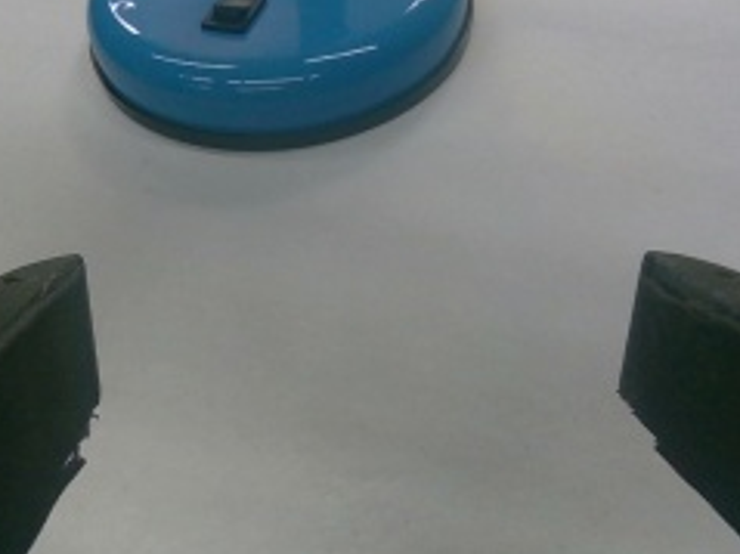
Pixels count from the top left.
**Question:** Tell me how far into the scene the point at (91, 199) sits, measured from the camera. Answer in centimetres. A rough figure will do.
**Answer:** Roughly 21 cm.

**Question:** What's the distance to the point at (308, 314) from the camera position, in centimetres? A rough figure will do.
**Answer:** Approximately 18 cm.

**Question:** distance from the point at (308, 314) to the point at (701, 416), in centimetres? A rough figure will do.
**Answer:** Roughly 11 cm.

